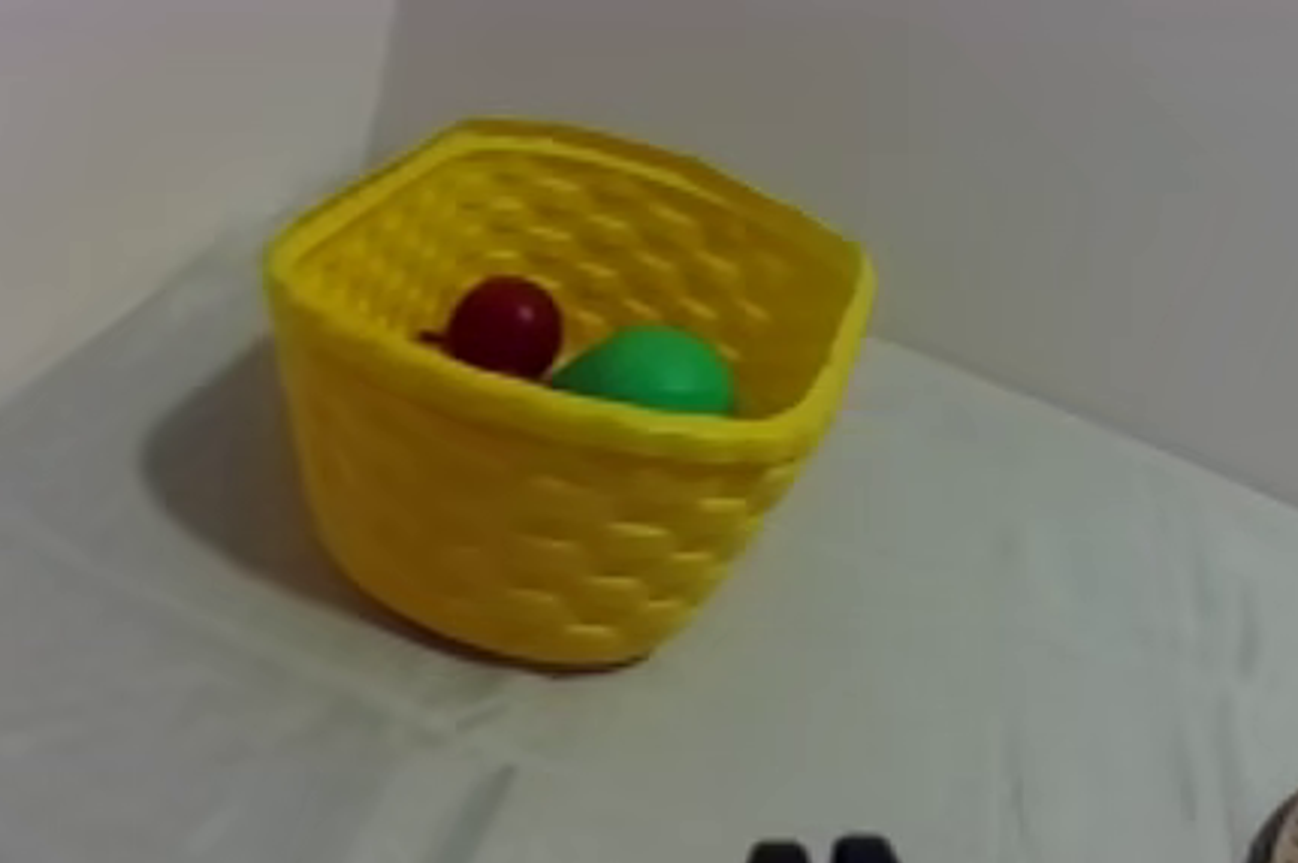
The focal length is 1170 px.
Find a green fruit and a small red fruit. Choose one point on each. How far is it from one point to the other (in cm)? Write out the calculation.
Green fruit: at (650, 372), depth ≈ 41.1 cm
Small red fruit: at (508, 327), depth ≈ 42.6 cm
Difference across the image ≈ 6.1 cm
Depth difference = 42.6 - 41.1 = 1.5 cm
Straight-line distance = √(difference across the image² + depth difference²) = √(6.1² + 1.5²) = 6.3 cm
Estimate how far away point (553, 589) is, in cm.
34.3
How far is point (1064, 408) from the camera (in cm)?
64.1
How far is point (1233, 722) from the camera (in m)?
0.454
